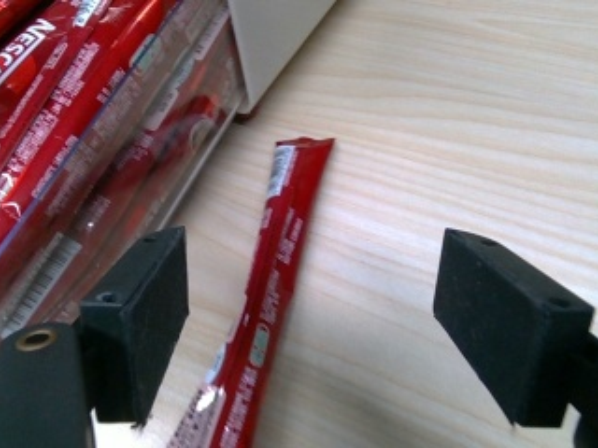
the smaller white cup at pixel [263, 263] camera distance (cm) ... No smaller white cup in this image
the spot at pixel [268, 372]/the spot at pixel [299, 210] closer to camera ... spot at pixel [268, 372]
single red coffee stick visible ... Yes
